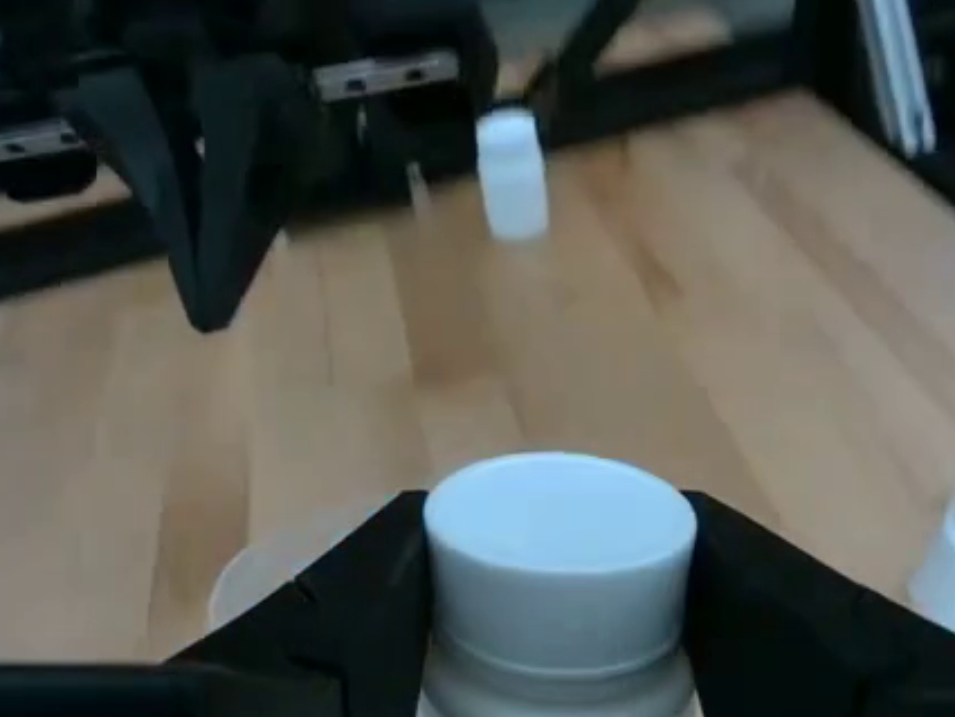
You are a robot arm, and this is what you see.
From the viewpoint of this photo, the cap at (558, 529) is 3.7 in away.
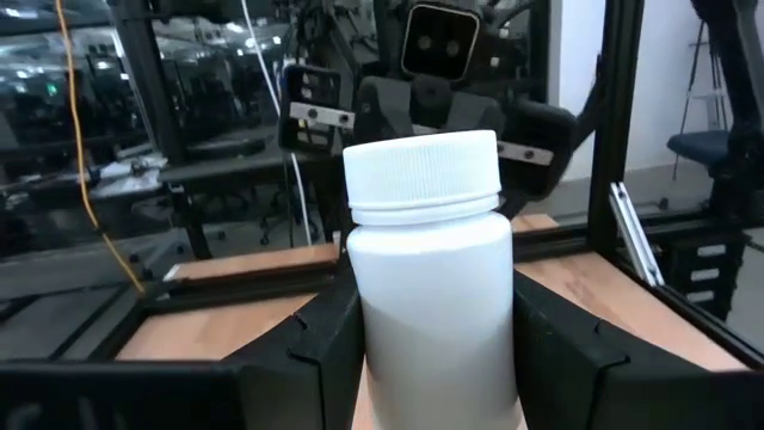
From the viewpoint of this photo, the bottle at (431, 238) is 3.1 in away.
